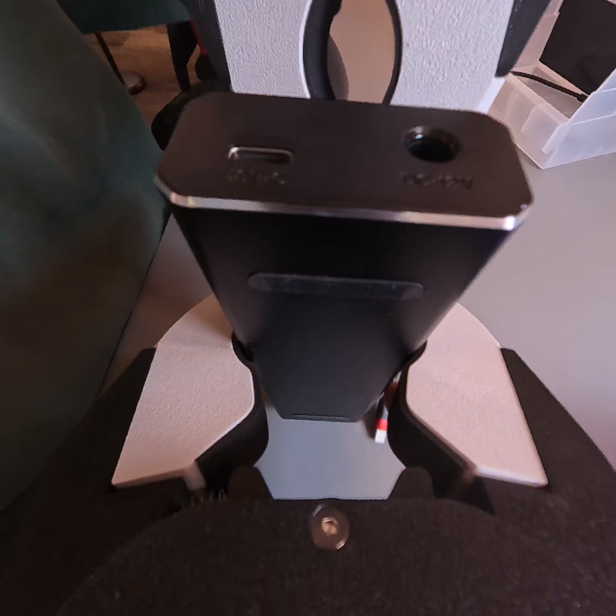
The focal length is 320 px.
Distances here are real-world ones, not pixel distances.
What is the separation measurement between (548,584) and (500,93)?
1.303 ft

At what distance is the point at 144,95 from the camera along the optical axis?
185.1 centimetres

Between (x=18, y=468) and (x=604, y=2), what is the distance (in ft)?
2.009

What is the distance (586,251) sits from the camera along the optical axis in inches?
9.78

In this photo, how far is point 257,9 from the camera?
7.3 centimetres

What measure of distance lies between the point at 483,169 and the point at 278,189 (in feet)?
0.094

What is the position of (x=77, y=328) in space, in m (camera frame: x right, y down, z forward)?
(-0.134, 0.011, 0.202)

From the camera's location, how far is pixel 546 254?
0.249 meters

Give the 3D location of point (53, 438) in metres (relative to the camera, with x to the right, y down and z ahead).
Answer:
(-0.129, 0.066, 0.178)

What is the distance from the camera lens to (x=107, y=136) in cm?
24.1

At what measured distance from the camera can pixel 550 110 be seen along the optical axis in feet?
0.852

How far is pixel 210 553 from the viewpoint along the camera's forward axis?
0.160 feet

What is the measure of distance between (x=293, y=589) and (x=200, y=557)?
0.014 m

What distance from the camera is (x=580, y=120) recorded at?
0.250m

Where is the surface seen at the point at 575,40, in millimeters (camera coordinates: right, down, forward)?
(313, -312, 345)

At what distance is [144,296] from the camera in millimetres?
250

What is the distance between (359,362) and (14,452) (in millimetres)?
174

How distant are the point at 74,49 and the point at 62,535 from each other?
0.281 m
